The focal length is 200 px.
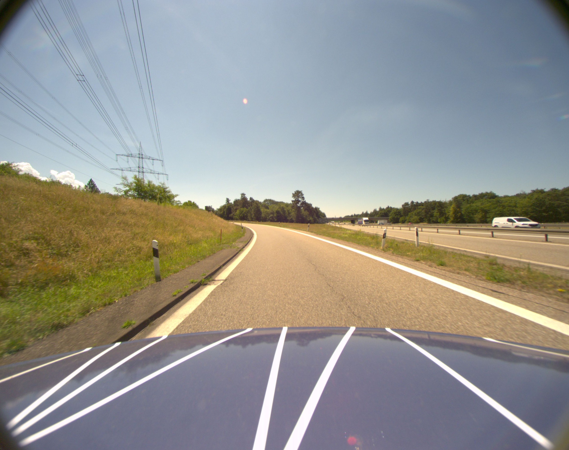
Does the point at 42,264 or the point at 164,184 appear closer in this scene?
the point at 42,264

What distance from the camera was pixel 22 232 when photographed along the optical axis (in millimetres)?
5541

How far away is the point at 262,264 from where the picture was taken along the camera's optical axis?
26.7ft

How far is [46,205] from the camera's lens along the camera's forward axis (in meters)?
7.67

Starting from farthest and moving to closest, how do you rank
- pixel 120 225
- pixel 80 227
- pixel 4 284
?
1. pixel 120 225
2. pixel 80 227
3. pixel 4 284

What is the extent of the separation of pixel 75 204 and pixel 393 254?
1444cm

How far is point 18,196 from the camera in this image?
7.44m

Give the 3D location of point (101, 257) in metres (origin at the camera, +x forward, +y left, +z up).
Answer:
(5.85, 5.38, -0.89)

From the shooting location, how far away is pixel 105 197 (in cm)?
1193

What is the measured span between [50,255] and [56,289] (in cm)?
176

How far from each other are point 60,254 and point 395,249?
40.1 ft

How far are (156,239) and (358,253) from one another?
979cm

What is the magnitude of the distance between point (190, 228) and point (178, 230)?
332cm

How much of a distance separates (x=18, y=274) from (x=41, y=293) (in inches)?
27.5

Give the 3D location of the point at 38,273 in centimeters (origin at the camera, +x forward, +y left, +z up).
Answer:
(435, 538, -102)

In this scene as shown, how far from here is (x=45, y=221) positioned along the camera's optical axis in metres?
6.77

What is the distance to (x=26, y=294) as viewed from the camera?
4.00m

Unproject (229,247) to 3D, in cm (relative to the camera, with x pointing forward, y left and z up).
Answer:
(1393, 388, -140)

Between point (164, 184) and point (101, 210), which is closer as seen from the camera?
point (101, 210)

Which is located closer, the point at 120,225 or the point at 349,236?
the point at 120,225

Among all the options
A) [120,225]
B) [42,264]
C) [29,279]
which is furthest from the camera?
[120,225]

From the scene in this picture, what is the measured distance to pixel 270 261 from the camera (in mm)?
8656

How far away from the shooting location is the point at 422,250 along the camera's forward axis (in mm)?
9504
